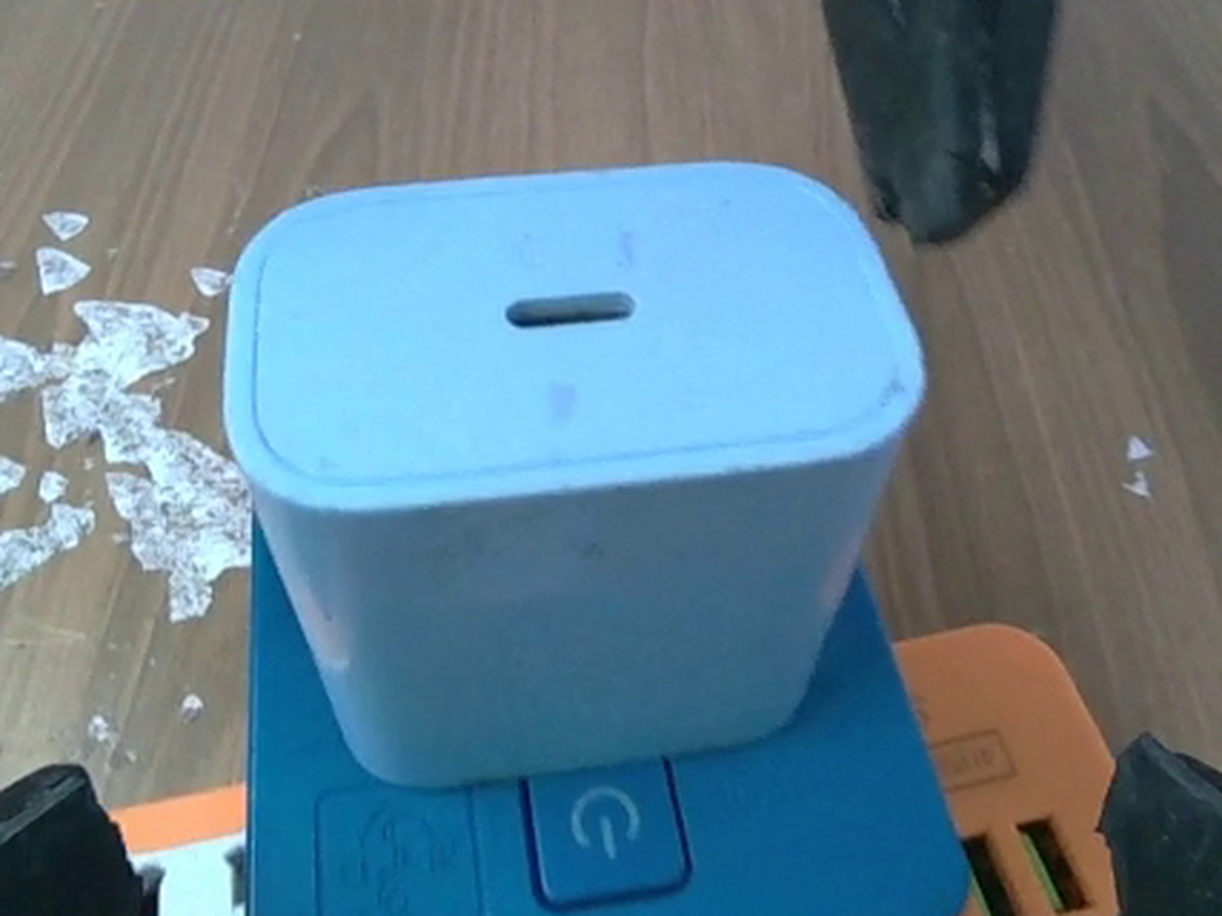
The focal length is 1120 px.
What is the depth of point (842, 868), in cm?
9.1
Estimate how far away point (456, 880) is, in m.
0.090
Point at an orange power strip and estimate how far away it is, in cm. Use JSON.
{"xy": [1017, 745], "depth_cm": 15.9}
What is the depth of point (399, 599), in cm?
7.0
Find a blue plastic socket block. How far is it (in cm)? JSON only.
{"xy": [742, 894], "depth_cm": 9.0}
